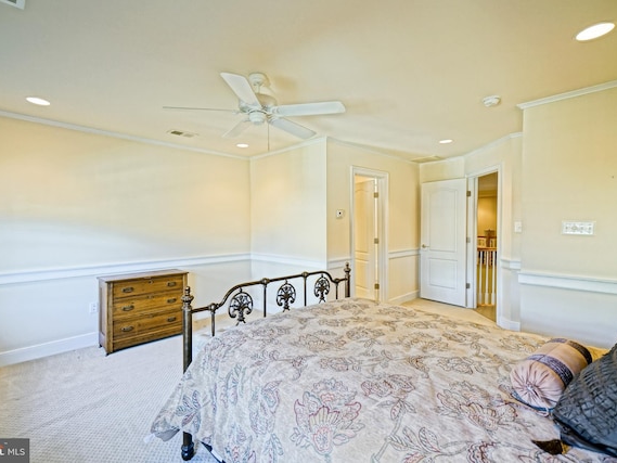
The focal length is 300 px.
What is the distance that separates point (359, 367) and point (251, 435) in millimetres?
536

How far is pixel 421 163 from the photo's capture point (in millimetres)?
5342

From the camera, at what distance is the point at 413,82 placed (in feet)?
7.64

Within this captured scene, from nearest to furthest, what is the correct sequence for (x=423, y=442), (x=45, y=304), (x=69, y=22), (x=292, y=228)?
(x=423, y=442), (x=69, y=22), (x=45, y=304), (x=292, y=228)

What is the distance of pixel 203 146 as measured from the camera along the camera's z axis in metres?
4.19

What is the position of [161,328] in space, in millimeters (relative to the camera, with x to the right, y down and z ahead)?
(-1728, 1129, 3520)

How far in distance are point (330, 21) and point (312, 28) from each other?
0.11m

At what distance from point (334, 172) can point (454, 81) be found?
180 centimetres

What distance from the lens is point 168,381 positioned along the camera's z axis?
2.63 meters

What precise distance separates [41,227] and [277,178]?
2764mm

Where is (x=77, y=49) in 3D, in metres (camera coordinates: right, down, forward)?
(-1.43, -1.13, 1.85)

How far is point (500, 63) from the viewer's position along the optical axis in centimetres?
206

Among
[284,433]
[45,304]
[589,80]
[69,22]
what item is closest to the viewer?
[284,433]

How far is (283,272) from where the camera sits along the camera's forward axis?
173 inches

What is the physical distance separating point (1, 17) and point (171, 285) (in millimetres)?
2714

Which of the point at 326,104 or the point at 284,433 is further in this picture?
the point at 326,104

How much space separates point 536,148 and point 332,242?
87.9 inches

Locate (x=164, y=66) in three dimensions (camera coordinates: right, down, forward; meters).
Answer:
(-0.99, -1.13, 2.06)

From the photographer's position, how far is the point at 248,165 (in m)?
4.84

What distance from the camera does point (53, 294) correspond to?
10.3 ft

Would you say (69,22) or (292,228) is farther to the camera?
(292,228)

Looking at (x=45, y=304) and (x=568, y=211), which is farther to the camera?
(x=45, y=304)

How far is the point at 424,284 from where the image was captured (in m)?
5.34
